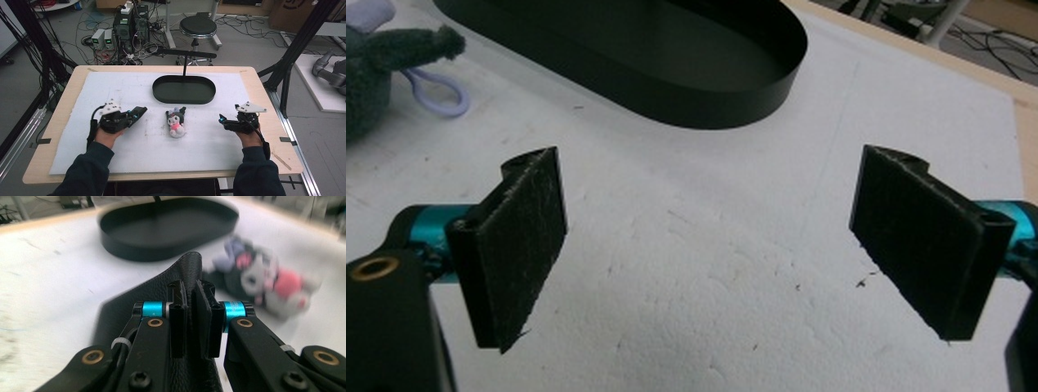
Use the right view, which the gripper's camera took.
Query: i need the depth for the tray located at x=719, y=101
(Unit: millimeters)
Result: 224 mm
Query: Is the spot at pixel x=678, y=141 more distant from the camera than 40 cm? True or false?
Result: false
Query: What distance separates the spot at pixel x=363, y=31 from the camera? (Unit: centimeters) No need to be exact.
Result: 17 cm
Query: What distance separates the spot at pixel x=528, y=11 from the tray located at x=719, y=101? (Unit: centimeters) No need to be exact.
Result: 17 cm
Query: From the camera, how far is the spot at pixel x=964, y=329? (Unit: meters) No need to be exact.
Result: 0.08 m
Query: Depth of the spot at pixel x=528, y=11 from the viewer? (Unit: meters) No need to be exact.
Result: 0.29 m
